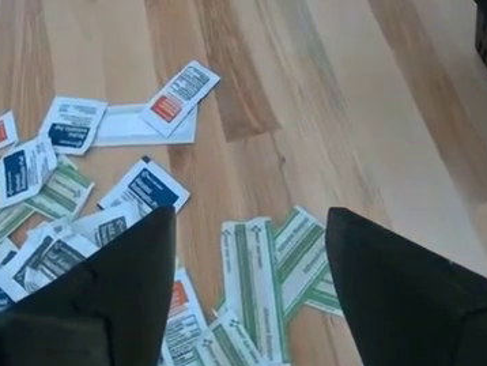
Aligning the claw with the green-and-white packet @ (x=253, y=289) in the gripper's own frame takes sixteen millimetres to the right and one hundred twenty millimetres down.
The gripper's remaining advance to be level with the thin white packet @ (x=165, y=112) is two hundred thirty millimetres.
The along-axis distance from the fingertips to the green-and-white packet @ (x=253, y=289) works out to one hundred twenty-seven millimetres.
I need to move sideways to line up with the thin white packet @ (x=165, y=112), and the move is forty-five millimetres to the left.
